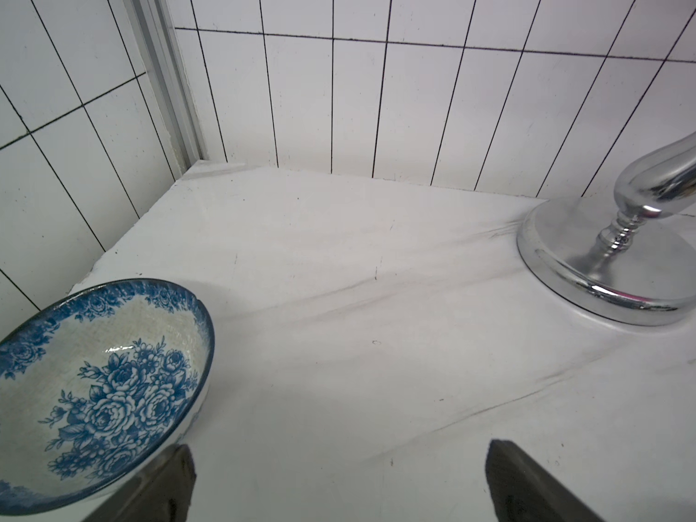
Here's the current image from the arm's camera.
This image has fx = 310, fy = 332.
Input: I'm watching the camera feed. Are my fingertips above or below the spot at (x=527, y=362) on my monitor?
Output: The fingertips appear below the spot at (x=527, y=362) in the photo.
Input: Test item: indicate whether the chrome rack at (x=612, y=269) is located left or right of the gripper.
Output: Relative to the gripper, the chrome rack at (x=612, y=269) is on the right.
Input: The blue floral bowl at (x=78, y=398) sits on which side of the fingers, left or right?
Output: Relative to my fingers, the blue floral bowl at (x=78, y=398) is on my left.
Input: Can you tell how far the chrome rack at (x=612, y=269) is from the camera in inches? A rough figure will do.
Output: The chrome rack at (x=612, y=269) lies at roughly 10 inches from the camera.
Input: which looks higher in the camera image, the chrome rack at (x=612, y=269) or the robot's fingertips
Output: In the camera image, the chrome rack at (x=612, y=269) appears higher than the robot's fingertips.
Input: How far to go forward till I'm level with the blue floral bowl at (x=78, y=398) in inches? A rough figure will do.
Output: The gripper's remaining advance to be level with the blue floral bowl at (x=78, y=398) is 3 inches.
